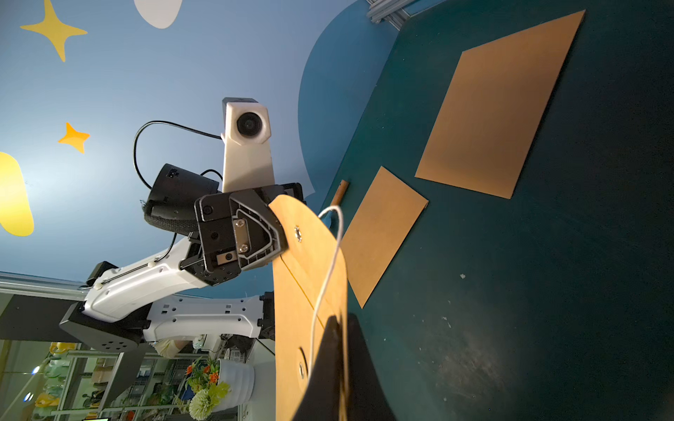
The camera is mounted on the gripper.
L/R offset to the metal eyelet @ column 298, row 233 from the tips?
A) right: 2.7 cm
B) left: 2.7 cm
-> B)
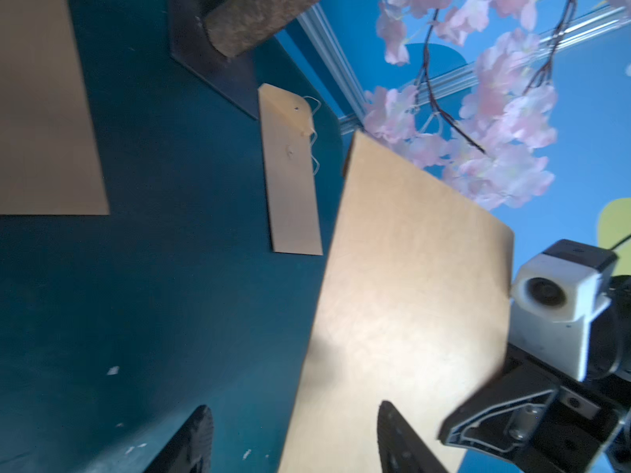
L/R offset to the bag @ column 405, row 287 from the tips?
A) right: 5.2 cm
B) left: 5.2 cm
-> A)
